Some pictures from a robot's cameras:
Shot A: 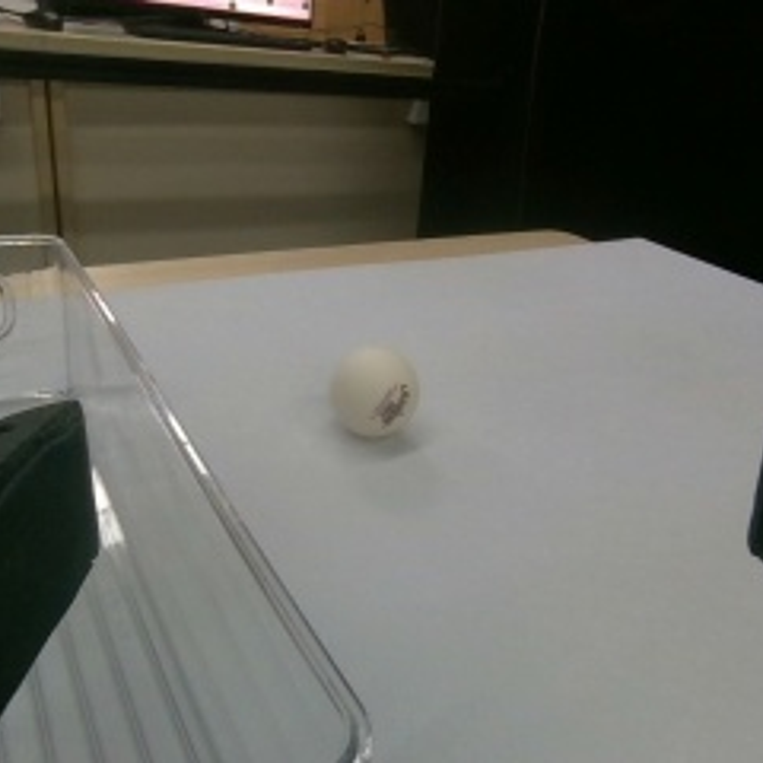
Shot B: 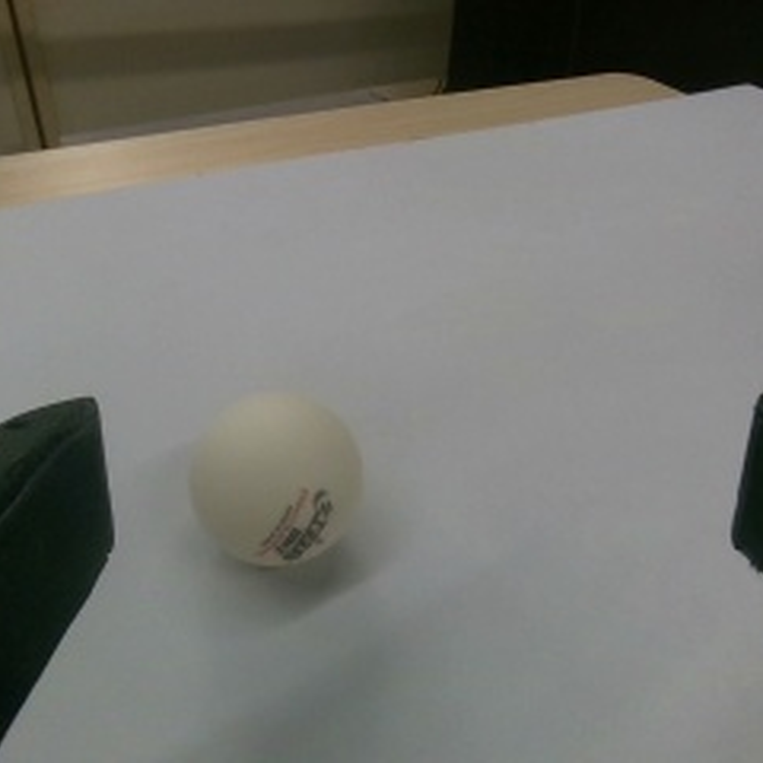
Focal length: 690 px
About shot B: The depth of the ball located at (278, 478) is 14.5 centimeters.
